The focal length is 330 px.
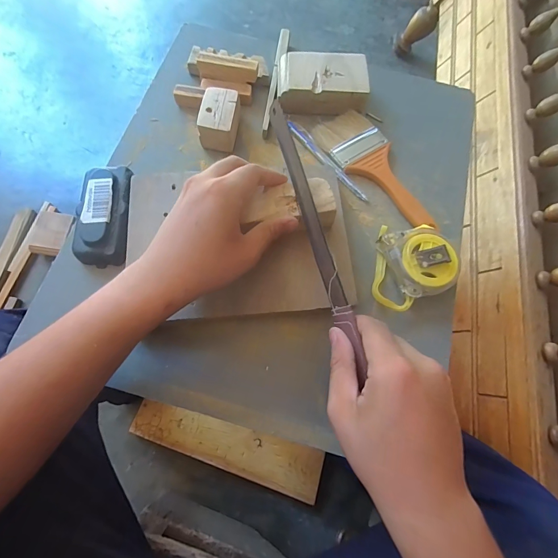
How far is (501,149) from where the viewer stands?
0.61 meters

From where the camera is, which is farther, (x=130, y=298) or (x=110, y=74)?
(x=110, y=74)

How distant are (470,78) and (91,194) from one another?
812 millimetres

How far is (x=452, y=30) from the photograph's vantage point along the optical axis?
0.84m

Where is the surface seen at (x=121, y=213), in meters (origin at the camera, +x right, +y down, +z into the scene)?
(-0.160, -0.066, 0.337)

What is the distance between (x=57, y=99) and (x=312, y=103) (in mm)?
982

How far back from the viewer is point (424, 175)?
15.36 inches

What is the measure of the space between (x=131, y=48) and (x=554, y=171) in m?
1.20

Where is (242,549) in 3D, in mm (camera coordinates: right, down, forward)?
(-63, 463, 565)

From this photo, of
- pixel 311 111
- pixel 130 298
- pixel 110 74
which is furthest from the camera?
pixel 110 74

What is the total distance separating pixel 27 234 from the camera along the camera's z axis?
2.711ft

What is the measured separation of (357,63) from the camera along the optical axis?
0.39 metres

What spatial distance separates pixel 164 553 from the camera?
0.47m

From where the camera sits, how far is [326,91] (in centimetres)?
37.8

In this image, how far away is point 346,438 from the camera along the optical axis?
0.22m

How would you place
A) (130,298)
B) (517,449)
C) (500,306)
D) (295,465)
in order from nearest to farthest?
1. (130,298)
2. (517,449)
3. (500,306)
4. (295,465)

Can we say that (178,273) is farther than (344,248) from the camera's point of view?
No

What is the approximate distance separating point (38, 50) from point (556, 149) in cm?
142.9

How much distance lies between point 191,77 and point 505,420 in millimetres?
626

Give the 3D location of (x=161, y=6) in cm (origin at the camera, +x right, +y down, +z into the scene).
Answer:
(-39.4, -91.5, 111.0)

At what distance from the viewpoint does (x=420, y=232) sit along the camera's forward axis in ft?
1.09

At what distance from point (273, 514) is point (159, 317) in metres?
0.64

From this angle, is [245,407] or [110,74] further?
[110,74]
